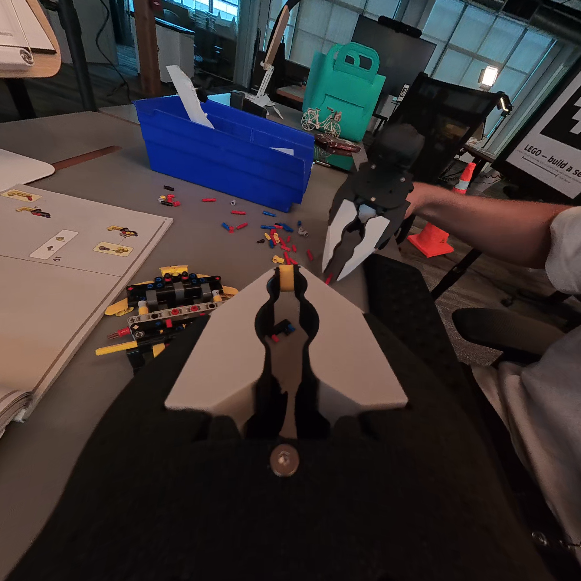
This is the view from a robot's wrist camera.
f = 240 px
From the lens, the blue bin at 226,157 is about 408 mm away.
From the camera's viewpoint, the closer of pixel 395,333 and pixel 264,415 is pixel 264,415.
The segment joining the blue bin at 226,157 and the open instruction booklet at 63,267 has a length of 284 mm.
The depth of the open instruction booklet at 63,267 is 247 mm.
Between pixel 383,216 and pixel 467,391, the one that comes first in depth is pixel 467,391.
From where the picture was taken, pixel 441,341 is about 291 mm away.
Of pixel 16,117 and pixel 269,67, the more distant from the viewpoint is pixel 16,117.
